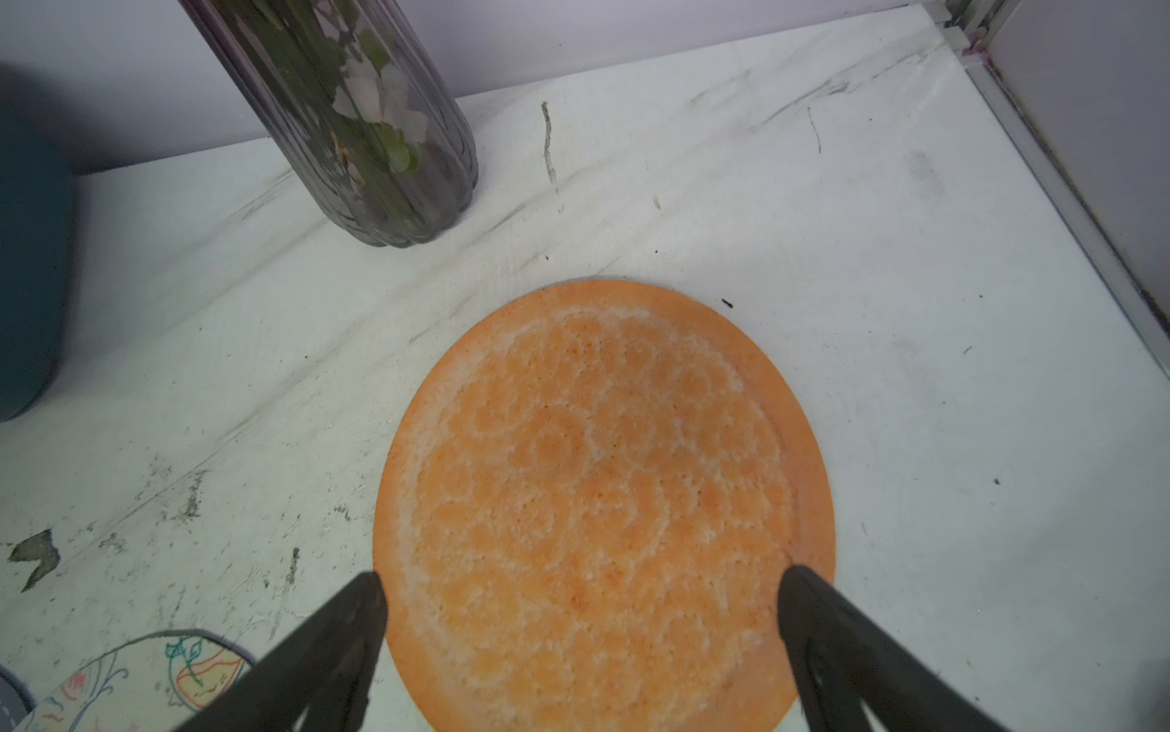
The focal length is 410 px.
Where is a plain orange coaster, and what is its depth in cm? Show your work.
Position in the image: (601, 474)
Edges: (376, 505), (832, 505)
Size in the image = 832 - 376 = 456 px
Physical size ~ 22.1 cm
Distance = focal length * physical size / size in the image = 410 * 22.1 / 456 = 19.9 cm
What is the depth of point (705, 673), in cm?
17.2
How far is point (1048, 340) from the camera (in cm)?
20.7
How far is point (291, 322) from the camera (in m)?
0.262
